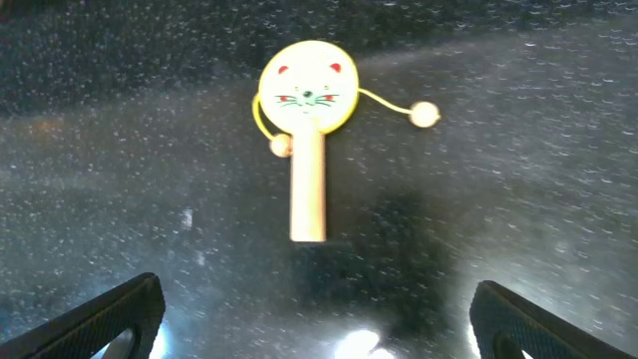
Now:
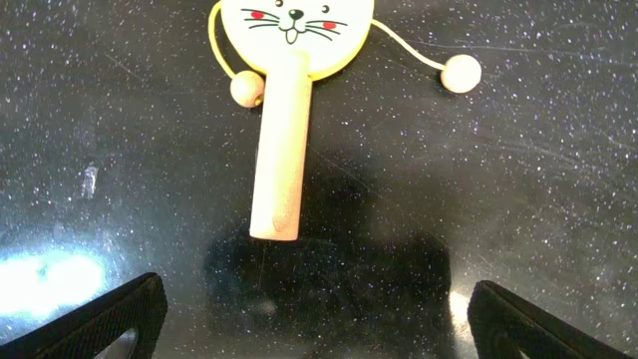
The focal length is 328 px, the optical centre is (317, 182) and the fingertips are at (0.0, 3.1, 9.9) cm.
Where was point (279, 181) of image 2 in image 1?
[307, 202]
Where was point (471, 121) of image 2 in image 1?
[439, 145]
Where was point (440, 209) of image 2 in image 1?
[427, 212]
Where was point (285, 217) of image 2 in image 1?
[313, 225]
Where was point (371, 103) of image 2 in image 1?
[367, 143]
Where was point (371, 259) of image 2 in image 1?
[381, 253]
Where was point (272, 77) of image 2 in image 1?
[296, 136]
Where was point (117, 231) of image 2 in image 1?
[207, 251]
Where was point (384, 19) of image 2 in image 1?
[367, 86]
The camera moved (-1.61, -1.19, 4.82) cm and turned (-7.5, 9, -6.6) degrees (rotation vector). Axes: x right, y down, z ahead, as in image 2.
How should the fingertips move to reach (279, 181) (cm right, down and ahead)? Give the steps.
In image 1: (307, 202)
Lens distortion: small
Corrected for the turn = (307, 202) rotated by (7.5, -9, 6.6) degrees = (255, 155)
Parallax in y = 155 - 181 = -26 px
Pixels from centre = 155 - 182 = -27 px
Depth = (focal length × move down - pixels from centre × move ahead) / parallax = (328 × (-1.19) - (-27) × 4.82) / (-26) = (-390.32 - (-130.14)) / (-26) = -260.18 / (-26) = 10.0 cm
Right of the camera = (x - centre x) × depth / focal length = (279 - 317) × 10.0 / 328 = -1.2 cm
Down from the camera = (y - centre y) × depth / focal length = (181 - 182) × 10.0 / 328 = 0.0 cm
From the fingertips = (right, down, depth) - fingertips = (-1.2, 0.0, 10.0) - (0.0, 3.1, 9.9) = (-1.2, -3.1, 0.1) cm
Between the fingers? no
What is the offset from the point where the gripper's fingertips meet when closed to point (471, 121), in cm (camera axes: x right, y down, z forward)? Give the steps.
In image 1: (439, 145)
Lens distortion: small
Corrected for the turn = (439, 145) rotated by (7.5, -9, 6.6) degrees = (391, 115)
Parallax in x = 391 - 471 = -80 px
Pixels from centre = 391 - 317 = 74 px
Depth = (focal length × move right - pixels from centre × move ahead) / parallax = (328 × (-1.61) - 74 × 4.82) / (-80) = (-528.08 - 356.68) / (-80) = -884.76 / (-80) = 11.1 cm
Right of the camera = (x - centre x) × depth / focal length = (471 - 317) × 11.1 / 328 = 5.2 cm
Down from the camera = (y - centre y) × depth / focal length = (121 - 182) × 11.1 / 328 = -2.1 cm
From the fingertips = (right, down, depth) - fingertips = (5.2, -2.1, 11.1) - (0.0, 3.1, 9.9) = (5.2, -5.2, 1.2) cm
Between the fingers? no
